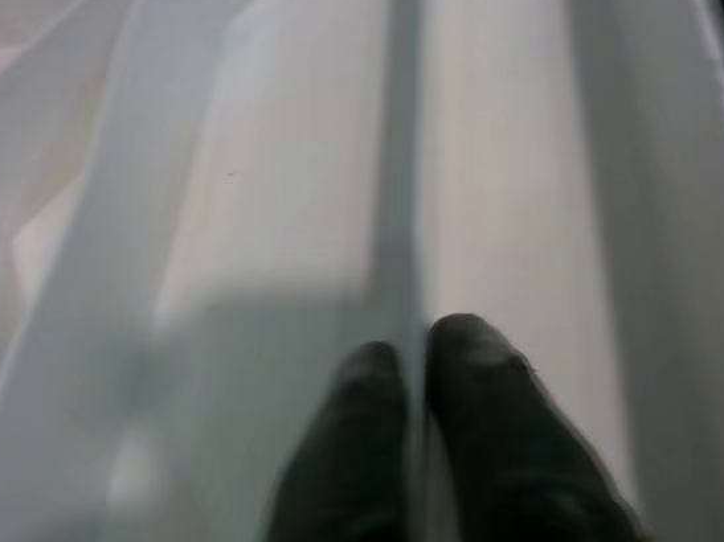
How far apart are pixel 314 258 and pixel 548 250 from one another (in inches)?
2.30

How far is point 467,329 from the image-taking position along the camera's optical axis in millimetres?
95

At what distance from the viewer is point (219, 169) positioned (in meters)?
0.172

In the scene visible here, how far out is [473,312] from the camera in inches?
4.29

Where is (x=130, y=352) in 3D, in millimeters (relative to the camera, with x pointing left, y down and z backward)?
(58, 21, -135)

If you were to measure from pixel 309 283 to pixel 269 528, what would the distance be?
80mm

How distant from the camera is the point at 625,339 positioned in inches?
3.89

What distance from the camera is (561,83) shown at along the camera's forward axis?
14.4cm

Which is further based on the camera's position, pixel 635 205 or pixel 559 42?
pixel 559 42

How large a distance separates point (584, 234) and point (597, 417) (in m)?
0.039

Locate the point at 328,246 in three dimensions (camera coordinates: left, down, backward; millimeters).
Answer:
(8, -6, -140)

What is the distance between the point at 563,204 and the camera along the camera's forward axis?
0.126 m

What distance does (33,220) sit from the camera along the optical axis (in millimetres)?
153

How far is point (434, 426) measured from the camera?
0.272ft

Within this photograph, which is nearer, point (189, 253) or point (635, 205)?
point (635, 205)

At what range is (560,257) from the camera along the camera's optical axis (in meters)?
0.119

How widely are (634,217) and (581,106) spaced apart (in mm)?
42

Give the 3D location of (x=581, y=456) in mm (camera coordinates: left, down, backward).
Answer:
(-33, 28, -78)
